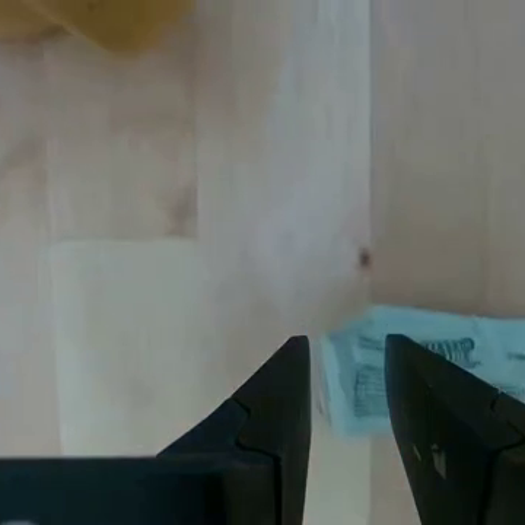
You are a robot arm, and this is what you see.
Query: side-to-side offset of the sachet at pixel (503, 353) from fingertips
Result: Right: 0.040 m
